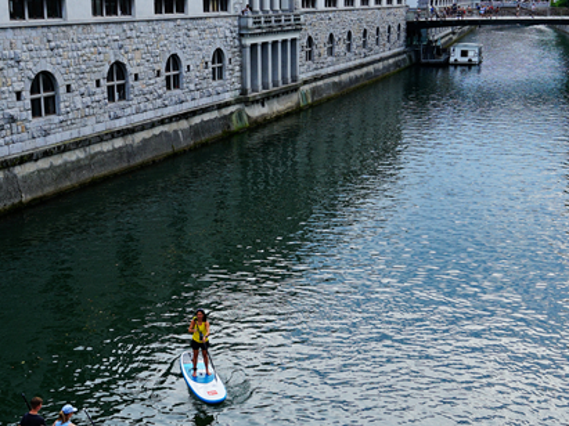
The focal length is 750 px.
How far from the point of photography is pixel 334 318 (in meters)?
21.0

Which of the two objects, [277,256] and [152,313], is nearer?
[152,313]

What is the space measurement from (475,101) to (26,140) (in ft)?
133

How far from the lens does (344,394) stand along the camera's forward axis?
55.8 ft

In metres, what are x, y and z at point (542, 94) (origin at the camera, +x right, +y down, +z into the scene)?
(21.50, -9.92, 63.91)

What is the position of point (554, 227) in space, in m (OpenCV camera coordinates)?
(10.17, 0.55, 28.84)

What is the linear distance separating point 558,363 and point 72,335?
12417 mm

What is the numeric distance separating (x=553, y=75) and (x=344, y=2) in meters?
22.6

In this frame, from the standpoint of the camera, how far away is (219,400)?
54.4ft

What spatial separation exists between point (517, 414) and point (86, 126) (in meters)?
25.8

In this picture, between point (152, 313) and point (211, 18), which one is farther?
point (211, 18)

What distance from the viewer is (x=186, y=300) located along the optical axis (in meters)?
22.4

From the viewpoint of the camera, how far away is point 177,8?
1727 inches

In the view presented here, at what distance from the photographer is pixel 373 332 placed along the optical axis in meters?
20.1

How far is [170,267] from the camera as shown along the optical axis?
2495 centimetres

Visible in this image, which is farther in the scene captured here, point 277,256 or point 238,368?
point 277,256

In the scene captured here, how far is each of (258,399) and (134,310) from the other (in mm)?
6257

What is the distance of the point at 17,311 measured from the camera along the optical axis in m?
21.3

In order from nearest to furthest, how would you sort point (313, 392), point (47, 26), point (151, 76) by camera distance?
1. point (313, 392)
2. point (47, 26)
3. point (151, 76)

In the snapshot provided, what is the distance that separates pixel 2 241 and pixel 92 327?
859 cm

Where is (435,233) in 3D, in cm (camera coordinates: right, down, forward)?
(561, 75, 2834)

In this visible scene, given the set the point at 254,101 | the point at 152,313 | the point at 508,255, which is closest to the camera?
the point at 152,313

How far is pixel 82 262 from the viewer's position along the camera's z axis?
83.0ft
